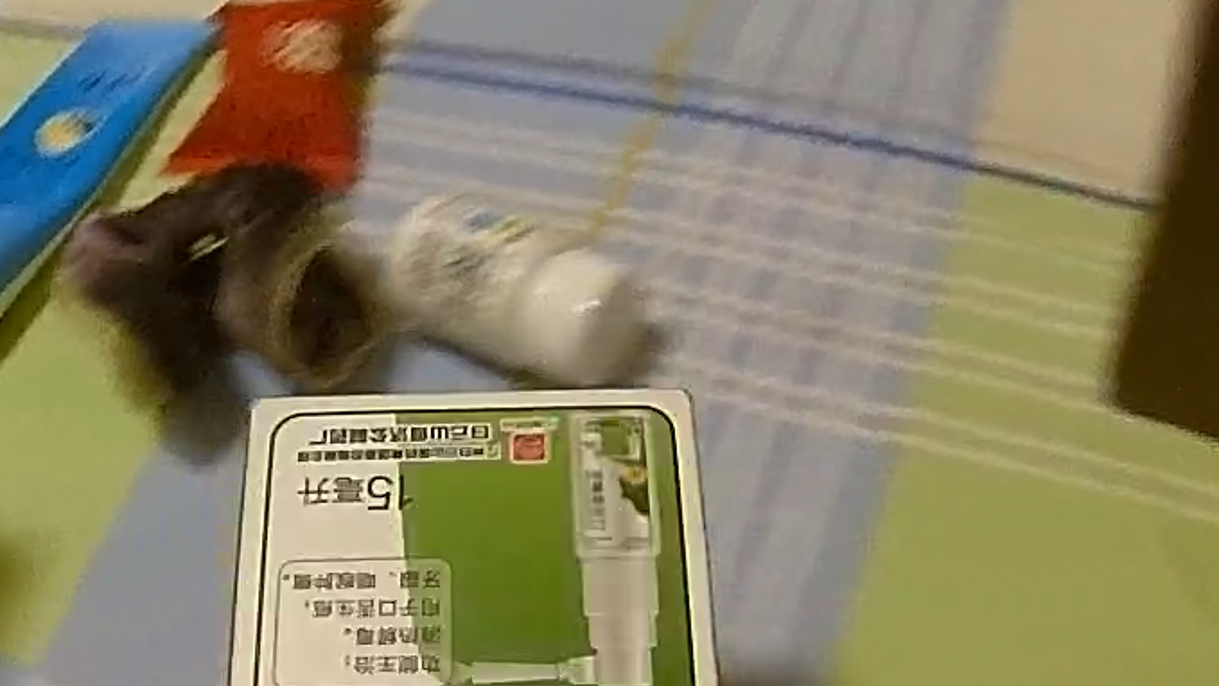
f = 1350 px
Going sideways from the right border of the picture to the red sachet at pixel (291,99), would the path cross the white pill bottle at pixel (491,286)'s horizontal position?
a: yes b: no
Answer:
a
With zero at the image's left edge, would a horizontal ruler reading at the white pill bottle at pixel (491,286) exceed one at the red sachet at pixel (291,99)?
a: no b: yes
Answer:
b
